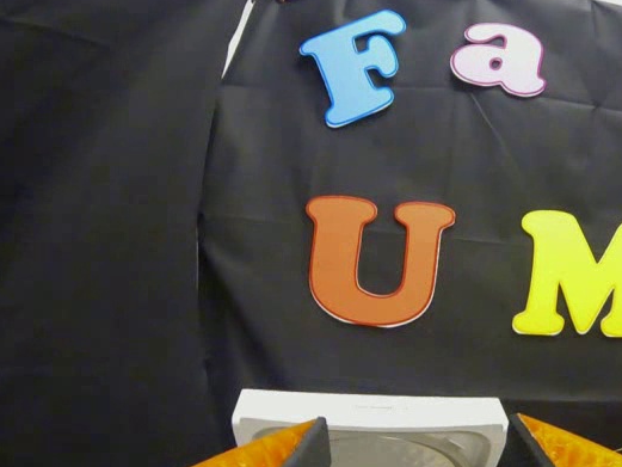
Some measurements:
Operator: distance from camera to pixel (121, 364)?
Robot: 65.1 cm
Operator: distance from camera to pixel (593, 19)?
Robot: 60.2 cm
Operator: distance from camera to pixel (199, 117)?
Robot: 81.2 cm
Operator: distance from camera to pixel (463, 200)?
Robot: 70.8 cm
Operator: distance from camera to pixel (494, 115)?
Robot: 69.0 cm
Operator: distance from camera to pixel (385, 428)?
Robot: 23.7 cm
